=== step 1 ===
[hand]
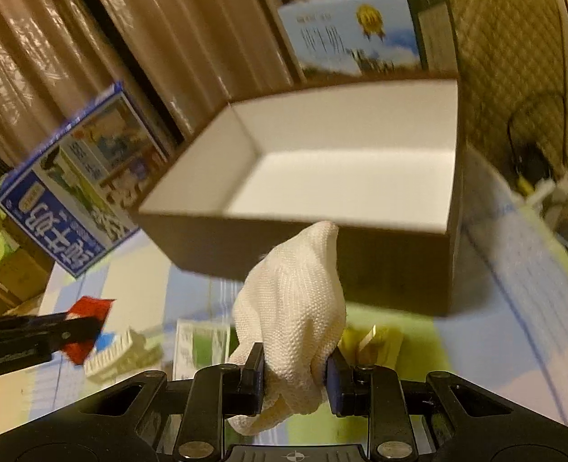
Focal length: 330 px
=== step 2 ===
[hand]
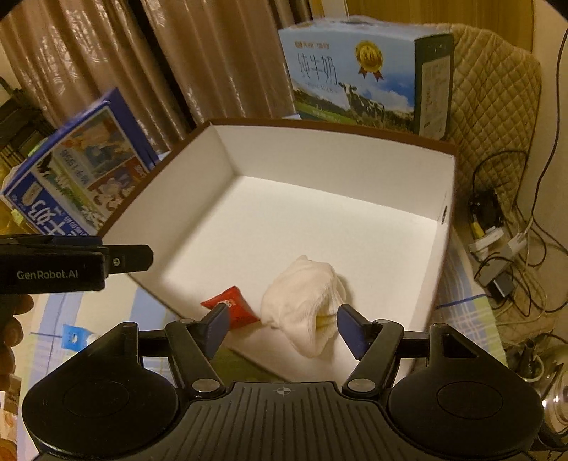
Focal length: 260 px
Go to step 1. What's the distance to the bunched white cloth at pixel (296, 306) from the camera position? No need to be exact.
123 mm

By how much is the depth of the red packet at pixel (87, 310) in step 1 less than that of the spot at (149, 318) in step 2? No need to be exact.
84 mm

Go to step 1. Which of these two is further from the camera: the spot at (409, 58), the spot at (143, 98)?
the spot at (143, 98)

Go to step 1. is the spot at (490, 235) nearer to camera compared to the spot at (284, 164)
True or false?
true

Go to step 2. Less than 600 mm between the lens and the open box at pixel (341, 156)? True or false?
true

